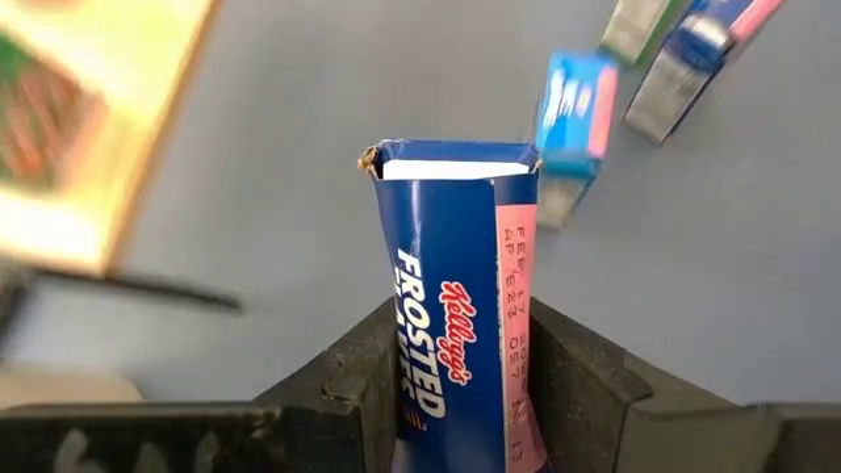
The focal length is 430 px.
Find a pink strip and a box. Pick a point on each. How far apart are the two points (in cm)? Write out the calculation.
Pink strip: at (609, 79), depth: about 24.6 cm
Box: at (719, 25), depth: about 24.1 cm
Gap across the image: about 6.8 cm
Depth gap = 24.6 - 24.1 = 0.5 cm
Straight-line distance = sqrt(gap across the image^2 + depth gap^2) = sqrt(6.8^2 + 0.5^2) = 6.8 cm
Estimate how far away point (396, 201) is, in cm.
8.0
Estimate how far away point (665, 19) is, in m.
0.319
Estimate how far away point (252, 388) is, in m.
0.352
